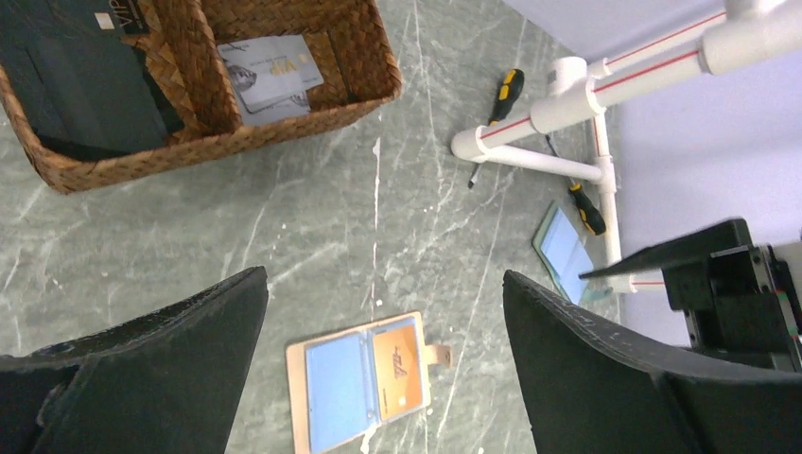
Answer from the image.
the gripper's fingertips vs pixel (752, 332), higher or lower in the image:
higher
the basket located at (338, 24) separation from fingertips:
325 millimeters
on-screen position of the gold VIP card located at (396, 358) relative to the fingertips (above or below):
below
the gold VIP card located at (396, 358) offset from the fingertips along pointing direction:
82 millimeters
